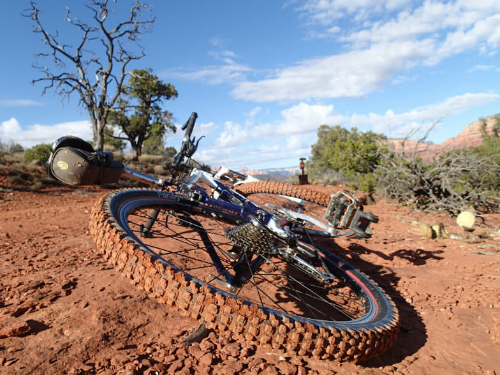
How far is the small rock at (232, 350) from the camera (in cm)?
49.4
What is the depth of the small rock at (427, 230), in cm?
145.7
